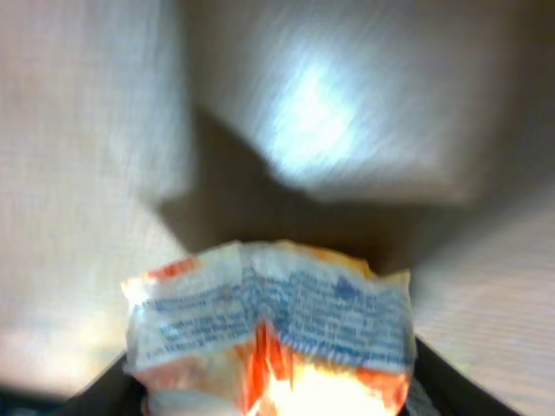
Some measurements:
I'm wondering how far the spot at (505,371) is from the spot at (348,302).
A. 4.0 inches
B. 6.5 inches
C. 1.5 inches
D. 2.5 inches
A
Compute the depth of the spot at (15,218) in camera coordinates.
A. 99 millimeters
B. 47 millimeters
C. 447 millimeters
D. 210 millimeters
A
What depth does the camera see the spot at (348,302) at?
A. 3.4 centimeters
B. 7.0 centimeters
B
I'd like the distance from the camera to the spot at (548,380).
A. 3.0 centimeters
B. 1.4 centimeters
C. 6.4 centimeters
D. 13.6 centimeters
D
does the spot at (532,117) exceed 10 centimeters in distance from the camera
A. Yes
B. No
B
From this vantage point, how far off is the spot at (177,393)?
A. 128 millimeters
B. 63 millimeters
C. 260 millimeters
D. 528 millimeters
B
